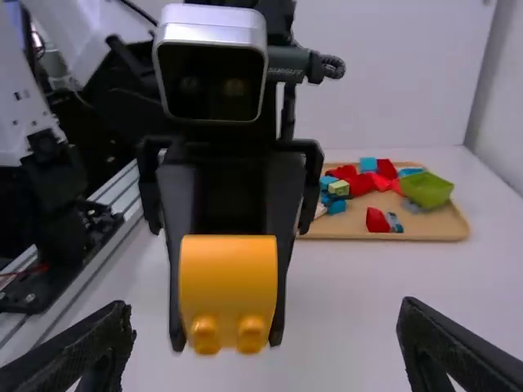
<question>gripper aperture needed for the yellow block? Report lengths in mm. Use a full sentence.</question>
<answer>For the yellow block, the width is 32 mm.</answer>
